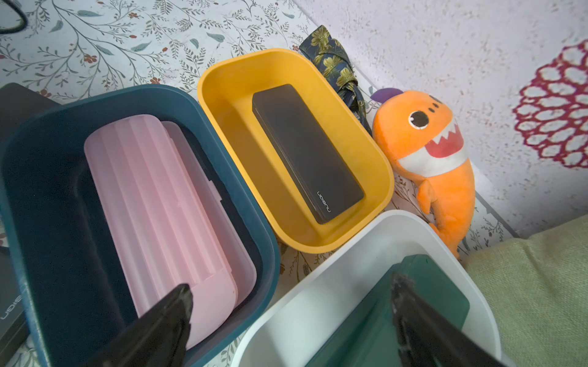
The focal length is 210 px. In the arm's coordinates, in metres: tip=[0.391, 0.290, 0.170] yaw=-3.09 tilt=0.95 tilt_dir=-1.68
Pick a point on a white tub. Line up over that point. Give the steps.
White tub: at (333, 279)
Where the gripper would land: (270, 294)
Offset right in the picture ≈ 0.084 m
Offset up in the picture ≈ 0.015 m
Picture right, in the arm's axes = (cos(yaw), sin(yaw)) = (cos(-3.09), sin(-3.09)) = (-0.999, -0.052)
Picture up, in the arm's axes = (-sin(yaw), cos(yaw)) = (0.052, -0.999)
Move = offset right * picture right + offset up * picture up = 0.084 * (-0.999, -0.052) + 0.015 * (0.052, -0.999) = (-0.083, -0.019) m
New position = tip + move = (0.391, 0.290) + (-0.083, -0.019) = (0.308, 0.271) m
Distance to move = sqrt((-0.083)^2 + (-0.019)^2) = 0.085 m
Lined up already (within 0.02 m)? 0.085 >= 0.02, so no
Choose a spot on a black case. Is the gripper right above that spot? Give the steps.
Black case: at (305, 153)
Where the gripper would land: (270, 294)
Offset right in the picture ≈ 0.042 m
Offset up in the picture ≈ 0.158 m
Picture right, in the arm's axes = (cos(yaw), sin(yaw)) = (cos(-3.09), sin(-3.09)) = (-0.999, -0.052)
Picture up, in the arm's axes = (-sin(yaw), cos(yaw)) = (0.052, -0.999)
Move = offset right * picture right + offset up * picture up = 0.042 * (-0.999, -0.052) + 0.158 * (0.052, -0.999) = (-0.034, -0.160) m
New position = tip + move = (0.391, 0.290) + (-0.034, -0.160) = (0.357, 0.130) m
Distance to move = sqrt((-0.034)^2 + (-0.160)^2) = 0.164 m
Lined up (within 0.02 m)? 0.164 >= 0.02, so no
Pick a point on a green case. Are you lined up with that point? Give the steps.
Green case: at (445, 305)
Where the gripper would land: (270, 294)
Offset right in the picture ≈ 0.187 m
Offset up in the picture ≈ -0.008 m
Picture right, in the arm's axes = (cos(yaw), sin(yaw)) = (cos(-3.09), sin(-3.09)) = (-0.999, -0.052)
Picture up, in the arm's axes = (-sin(yaw), cos(yaw)) = (0.052, -0.999)
Move = offset right * picture right + offset up * picture up = 0.187 * (-0.999, -0.052) + (-0.008) * (0.052, -0.999) = (-0.187, -0.002) m
New position = tip + move = (0.391, 0.290) + (-0.187, -0.002) = (0.204, 0.288) m
Distance to move = sqrt((-0.187)^2 + (-0.002)^2) = 0.187 m
Lined up (within 0.02 m)? 0.187 >= 0.02, so no
